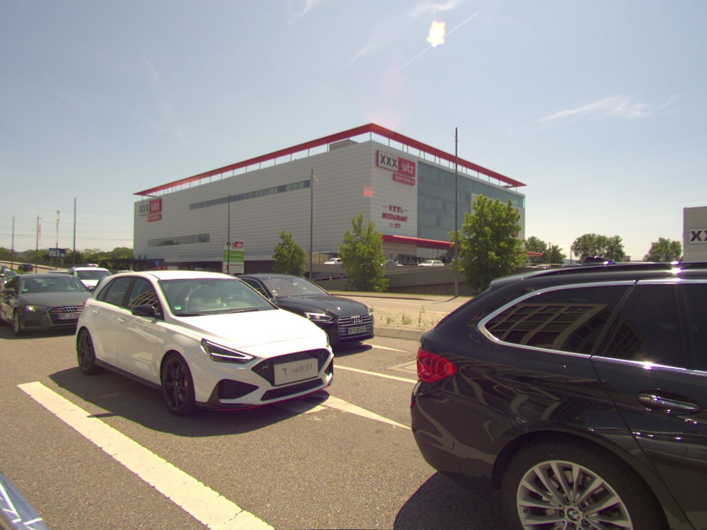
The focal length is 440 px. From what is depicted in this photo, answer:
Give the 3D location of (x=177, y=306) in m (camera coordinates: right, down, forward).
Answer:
(-2.00, 0.46, 5.00)

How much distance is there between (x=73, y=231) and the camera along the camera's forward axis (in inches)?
2382

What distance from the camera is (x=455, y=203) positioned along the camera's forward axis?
3065 centimetres

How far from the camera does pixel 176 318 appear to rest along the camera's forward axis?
15.3 feet

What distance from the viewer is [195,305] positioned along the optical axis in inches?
238

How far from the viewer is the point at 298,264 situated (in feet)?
167

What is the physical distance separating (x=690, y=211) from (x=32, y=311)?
1453 inches

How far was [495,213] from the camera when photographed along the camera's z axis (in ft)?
113

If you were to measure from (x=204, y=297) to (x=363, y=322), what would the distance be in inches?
113

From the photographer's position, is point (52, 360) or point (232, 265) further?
point (232, 265)

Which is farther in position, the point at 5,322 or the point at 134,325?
the point at 5,322

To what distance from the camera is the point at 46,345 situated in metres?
8.83

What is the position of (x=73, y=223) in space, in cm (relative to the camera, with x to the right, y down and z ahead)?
(-3882, -562, 6056)

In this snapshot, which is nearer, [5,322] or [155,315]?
[155,315]

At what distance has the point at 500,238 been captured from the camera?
34.0 m

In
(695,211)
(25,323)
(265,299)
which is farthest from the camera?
(695,211)

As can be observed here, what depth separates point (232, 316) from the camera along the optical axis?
192 inches

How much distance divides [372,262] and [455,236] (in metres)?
13.2

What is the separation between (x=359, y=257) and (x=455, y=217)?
13.7 meters

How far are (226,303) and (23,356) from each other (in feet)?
13.0

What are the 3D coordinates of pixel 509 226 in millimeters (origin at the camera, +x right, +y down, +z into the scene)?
(11746, -2831, 33293)

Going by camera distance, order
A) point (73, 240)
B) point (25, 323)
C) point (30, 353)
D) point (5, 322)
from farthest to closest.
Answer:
point (73, 240), point (5, 322), point (25, 323), point (30, 353)

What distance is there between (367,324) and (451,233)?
29.6 m
